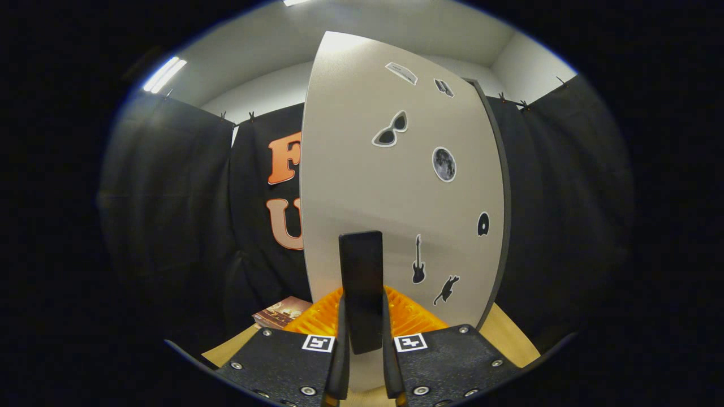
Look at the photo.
Question: Guess how far the spot at pixel 288,266 is from the lens.
(1) 49.9 centimetres
(2) 92.1 centimetres
Answer: (2) 92.1 centimetres

Question: 30 centimetres — is the printed booklet at pixel 281,312 closer than that to the camera?
(1) No
(2) Yes
Answer: (1) No

Question: depth check: the spot at pixel 492,317 vs the spot at pixel 251,281, which is farther
(1) the spot at pixel 251,281
(2) the spot at pixel 492,317
Answer: (1) the spot at pixel 251,281

Question: How far into the scene is the spot at pixel 491,119, counting from the camera?
(1) 27.1 centimetres
(2) 12.8 centimetres
(3) 6.0 centimetres
(4) 57.5 centimetres
Answer: (1) 27.1 centimetres

Question: At what distance from the camera does the spot at pixel 265,160 appear?
(1) 92.5 centimetres
(2) 138.7 centimetres
Answer: (1) 92.5 centimetres

Question: Give me the depth of the spot at pixel 284,192.
(1) 90.3 centimetres
(2) 190.4 centimetres
Answer: (1) 90.3 centimetres

Question: Work out how far the spot at pixel 510,125 is from the camera's viewpoint.
(1) 72.0 centimetres
(2) 109.8 centimetres
Answer: (1) 72.0 centimetres

Question: Give the 3D distance separating the printed booklet at pixel 281,312 and the spot at pixel 492,317.
(1) 51.3 centimetres
(2) 158.6 centimetres
(3) 90.2 centimetres
(4) 278.7 centimetres
Answer: (3) 90.2 centimetres

